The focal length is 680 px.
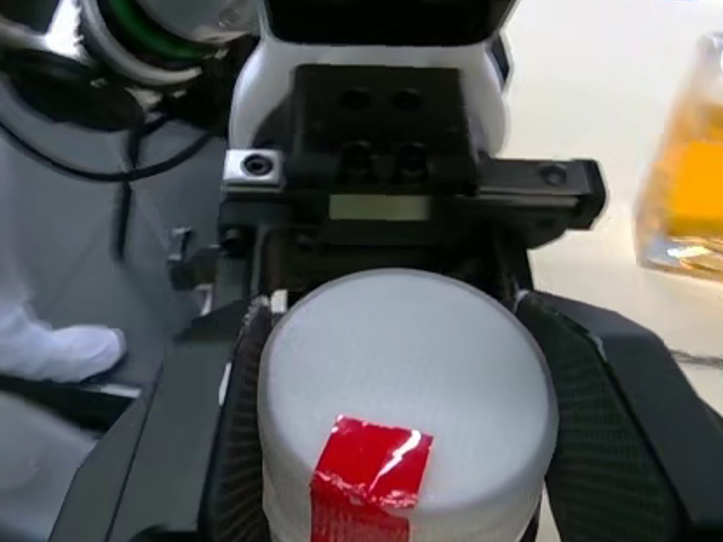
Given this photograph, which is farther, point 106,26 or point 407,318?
point 106,26

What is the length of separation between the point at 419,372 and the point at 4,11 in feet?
0.894

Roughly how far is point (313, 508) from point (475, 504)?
0.059 ft

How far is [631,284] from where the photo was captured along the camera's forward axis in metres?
0.378

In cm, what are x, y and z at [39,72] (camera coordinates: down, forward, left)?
(-8.7, 29.0, 14.1)

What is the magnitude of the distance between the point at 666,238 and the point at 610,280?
38 mm

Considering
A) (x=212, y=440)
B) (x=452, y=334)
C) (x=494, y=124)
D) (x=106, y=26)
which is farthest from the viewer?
(x=106, y=26)

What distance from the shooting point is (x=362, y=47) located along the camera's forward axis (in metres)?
0.135

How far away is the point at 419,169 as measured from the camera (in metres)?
0.130

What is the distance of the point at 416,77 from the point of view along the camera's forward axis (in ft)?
0.459

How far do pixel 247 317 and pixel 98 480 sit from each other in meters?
0.031

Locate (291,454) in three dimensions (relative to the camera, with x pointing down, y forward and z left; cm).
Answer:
(2.0, 7.6, 0.8)

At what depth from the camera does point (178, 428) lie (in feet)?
0.220

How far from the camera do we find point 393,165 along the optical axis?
0.130m

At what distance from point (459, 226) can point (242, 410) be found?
71mm

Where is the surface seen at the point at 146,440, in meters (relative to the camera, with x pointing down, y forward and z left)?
(0.016, 0.065, 0.021)

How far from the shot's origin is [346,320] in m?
0.091

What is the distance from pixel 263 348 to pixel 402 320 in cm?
1.9

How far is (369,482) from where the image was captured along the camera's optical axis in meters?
0.073

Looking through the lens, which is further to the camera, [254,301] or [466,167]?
[466,167]

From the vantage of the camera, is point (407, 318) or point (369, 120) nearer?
point (407, 318)

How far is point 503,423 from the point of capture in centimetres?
8.0

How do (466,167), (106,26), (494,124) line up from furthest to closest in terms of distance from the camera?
(106,26) > (494,124) > (466,167)
